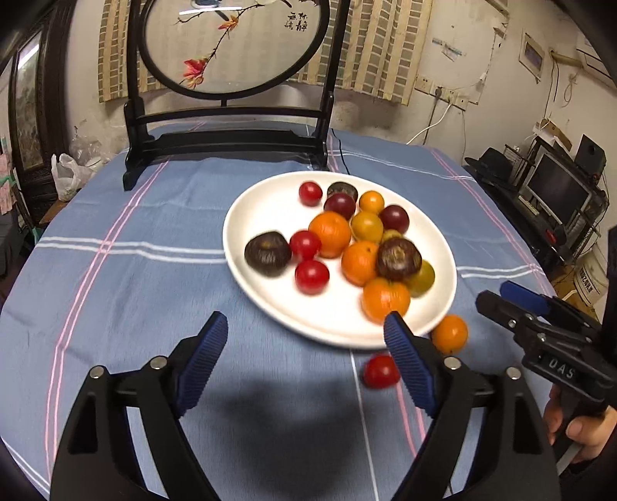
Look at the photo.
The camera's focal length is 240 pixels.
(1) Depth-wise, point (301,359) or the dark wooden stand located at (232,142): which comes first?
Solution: Point (301,359) is nearer.
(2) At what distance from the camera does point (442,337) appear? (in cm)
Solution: Point (442,337) sits about 18.0 centimetres away.
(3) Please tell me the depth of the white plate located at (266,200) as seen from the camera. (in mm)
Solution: Around 287 millimetres.
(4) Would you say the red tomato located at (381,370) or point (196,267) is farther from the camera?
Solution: Point (196,267), I'd say.
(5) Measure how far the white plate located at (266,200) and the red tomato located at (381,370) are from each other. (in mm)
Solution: 227 millimetres or so.
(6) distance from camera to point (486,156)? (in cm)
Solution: It's 89.2 centimetres away.
